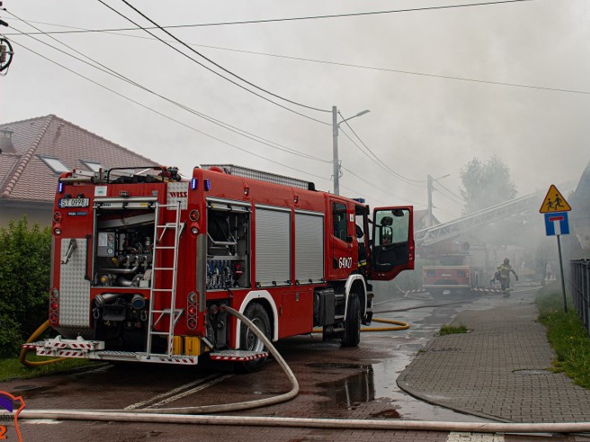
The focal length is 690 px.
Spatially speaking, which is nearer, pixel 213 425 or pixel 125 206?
pixel 213 425

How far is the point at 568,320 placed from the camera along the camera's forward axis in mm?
13710

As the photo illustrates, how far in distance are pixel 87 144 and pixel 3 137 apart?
10.8 ft

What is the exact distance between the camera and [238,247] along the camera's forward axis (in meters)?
9.25

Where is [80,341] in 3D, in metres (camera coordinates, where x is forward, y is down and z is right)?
(8.52, 1.47, -2.61)

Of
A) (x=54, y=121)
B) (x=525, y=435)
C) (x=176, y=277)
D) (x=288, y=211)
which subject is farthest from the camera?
(x=54, y=121)

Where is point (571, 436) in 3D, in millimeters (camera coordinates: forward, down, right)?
(5618, 1794, 2301)

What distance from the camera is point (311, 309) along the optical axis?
11.0 meters

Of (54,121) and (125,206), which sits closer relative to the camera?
(125,206)

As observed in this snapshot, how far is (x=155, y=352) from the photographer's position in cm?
849

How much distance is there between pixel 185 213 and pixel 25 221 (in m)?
4.38

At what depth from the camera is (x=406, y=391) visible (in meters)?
7.83

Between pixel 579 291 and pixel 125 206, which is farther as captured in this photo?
pixel 579 291

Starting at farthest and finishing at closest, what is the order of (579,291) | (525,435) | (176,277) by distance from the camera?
(579,291) → (176,277) → (525,435)

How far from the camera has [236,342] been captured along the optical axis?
8.77 meters

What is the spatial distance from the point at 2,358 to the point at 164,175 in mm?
4027

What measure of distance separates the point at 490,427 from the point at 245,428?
2.16m

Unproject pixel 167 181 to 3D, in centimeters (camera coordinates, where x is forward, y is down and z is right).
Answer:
(860, -49, -158)

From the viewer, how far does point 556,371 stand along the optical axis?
8.59 m

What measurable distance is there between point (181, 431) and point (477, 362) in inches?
201

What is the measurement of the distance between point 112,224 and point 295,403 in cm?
334

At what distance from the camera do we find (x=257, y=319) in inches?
370

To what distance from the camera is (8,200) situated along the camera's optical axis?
68.9ft
